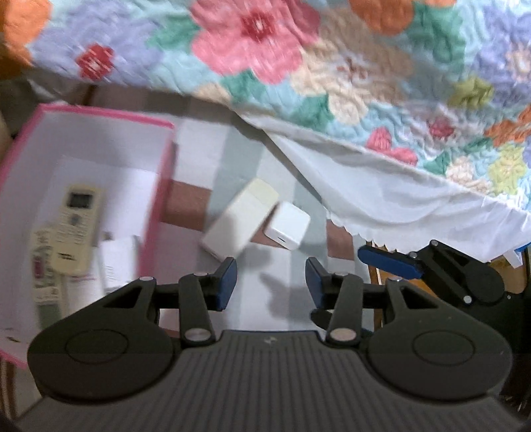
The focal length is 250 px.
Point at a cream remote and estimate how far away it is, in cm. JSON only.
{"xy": [72, 239], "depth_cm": 22.0}
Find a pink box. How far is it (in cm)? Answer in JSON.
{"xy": [124, 153], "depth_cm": 29.2}
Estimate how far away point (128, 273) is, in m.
0.238
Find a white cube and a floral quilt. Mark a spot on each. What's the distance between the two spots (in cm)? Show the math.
White cube: at (286, 228), depth ~ 34.3 cm
Floral quilt: at (426, 84), depth ~ 23.1 cm
Offset across the image ~ 24.6 cm
Depth offset = 34.3 - 23.1 = 11.2 cm
Straight-line distance = sqrt(offset across the image**2 + depth offset**2) = sqrt(24.6**2 + 11.2**2) = 27.0 cm
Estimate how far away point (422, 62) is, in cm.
20.4
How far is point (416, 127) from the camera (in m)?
0.311
